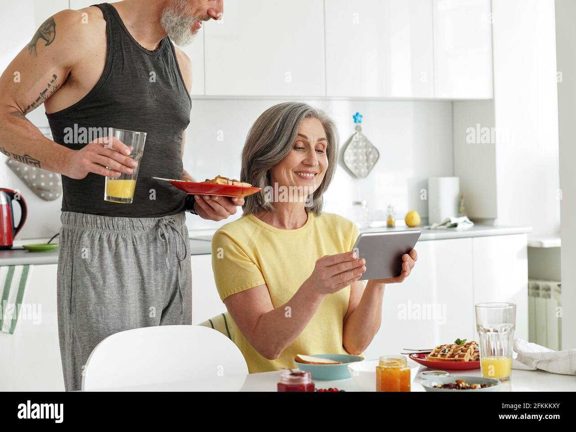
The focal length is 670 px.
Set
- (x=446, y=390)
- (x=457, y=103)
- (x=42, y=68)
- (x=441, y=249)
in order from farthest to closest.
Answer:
1. (x=457, y=103)
2. (x=441, y=249)
3. (x=42, y=68)
4. (x=446, y=390)

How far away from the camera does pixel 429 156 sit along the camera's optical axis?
3857 millimetres

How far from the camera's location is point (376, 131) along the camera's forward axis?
370 cm

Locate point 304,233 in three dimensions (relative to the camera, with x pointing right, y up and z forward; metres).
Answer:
(0.04, -0.04, 1.67)

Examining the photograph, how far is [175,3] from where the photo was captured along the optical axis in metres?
1.55

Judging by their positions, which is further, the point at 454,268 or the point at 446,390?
the point at 454,268

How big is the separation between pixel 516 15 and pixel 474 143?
0.71 m

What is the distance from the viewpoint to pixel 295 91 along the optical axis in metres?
3.15

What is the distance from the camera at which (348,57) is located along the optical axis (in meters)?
3.26

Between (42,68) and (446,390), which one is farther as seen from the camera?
(42,68)

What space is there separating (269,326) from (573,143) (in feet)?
5.35

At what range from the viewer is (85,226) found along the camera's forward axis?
4.89 feet

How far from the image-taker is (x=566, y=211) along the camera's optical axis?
2.52 metres

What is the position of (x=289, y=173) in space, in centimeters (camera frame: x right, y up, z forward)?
(0, 11, 167)

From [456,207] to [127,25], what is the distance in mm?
2597

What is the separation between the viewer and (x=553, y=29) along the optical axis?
3.69 m

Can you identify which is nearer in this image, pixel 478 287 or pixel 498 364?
pixel 498 364

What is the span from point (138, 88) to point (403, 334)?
204 cm

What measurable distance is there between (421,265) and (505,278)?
1.74 feet

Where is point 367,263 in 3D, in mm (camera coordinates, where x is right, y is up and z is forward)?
(153, -92, 1289)

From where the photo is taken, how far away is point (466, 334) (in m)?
3.29

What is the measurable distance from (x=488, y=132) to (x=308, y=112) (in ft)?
7.24

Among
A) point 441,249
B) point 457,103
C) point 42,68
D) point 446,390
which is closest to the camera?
point 446,390
